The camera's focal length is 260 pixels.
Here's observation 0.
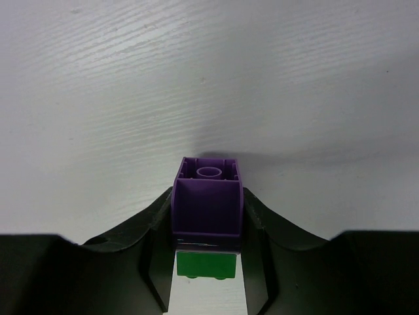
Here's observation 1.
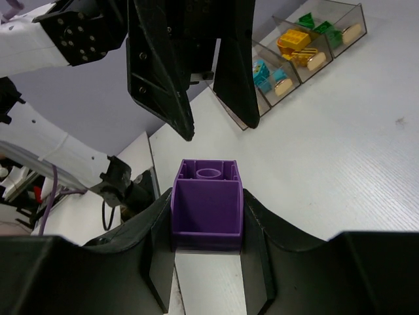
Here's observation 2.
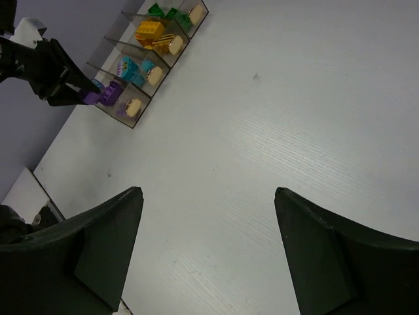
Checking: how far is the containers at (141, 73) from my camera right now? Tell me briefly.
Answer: Depth: 52.1 cm.
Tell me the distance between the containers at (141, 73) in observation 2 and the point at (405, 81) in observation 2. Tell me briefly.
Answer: Just about 44.0 cm.
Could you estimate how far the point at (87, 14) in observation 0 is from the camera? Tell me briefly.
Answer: Approximately 15.2 cm.
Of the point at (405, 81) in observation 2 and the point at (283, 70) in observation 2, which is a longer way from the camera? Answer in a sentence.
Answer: That would be the point at (283, 70) in observation 2.
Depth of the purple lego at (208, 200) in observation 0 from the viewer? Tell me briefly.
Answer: 11.8 cm from the camera.
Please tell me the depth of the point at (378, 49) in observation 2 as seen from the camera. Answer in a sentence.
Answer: That's 36.1 cm.
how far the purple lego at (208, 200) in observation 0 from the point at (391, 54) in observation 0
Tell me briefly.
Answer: ~12.5 cm
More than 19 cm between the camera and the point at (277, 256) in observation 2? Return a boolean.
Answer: true
